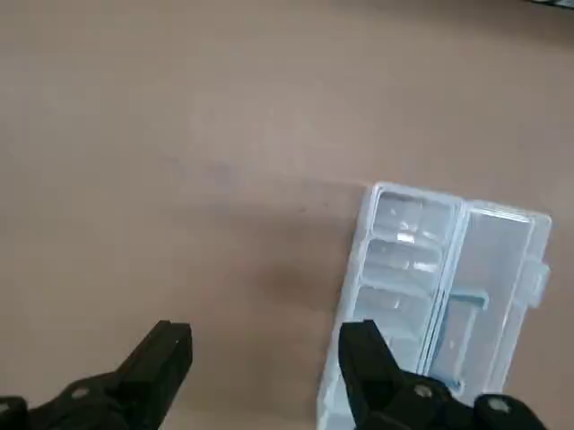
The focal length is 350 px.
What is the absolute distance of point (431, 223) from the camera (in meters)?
0.48

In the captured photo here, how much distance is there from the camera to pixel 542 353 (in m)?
0.52

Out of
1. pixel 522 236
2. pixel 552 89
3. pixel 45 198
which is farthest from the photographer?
pixel 45 198

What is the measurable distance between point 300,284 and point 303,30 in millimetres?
357

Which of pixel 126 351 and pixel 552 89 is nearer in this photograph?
pixel 552 89

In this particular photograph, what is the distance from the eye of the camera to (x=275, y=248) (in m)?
0.51

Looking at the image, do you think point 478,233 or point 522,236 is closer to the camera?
point 522,236

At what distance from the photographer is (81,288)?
522mm

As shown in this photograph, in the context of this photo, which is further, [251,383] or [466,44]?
[251,383]

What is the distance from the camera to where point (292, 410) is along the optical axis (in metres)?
0.54

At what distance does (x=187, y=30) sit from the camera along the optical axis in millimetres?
474

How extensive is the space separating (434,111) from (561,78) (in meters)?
0.17

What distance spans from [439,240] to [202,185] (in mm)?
327

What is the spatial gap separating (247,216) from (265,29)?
0.852ft

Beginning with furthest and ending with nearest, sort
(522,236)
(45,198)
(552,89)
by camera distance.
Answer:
(45,198), (552,89), (522,236)

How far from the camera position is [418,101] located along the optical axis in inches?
18.76

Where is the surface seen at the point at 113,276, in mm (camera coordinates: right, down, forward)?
(-265, 87, 518)

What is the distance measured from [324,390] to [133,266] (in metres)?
0.33

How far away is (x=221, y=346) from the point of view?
1.727ft

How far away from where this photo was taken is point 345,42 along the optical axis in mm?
471

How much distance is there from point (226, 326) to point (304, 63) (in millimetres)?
397

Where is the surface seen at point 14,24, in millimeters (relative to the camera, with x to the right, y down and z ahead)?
(-381, -270, 479)

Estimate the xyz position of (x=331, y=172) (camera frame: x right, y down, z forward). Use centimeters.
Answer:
(5.9, -6.6, 49.2)
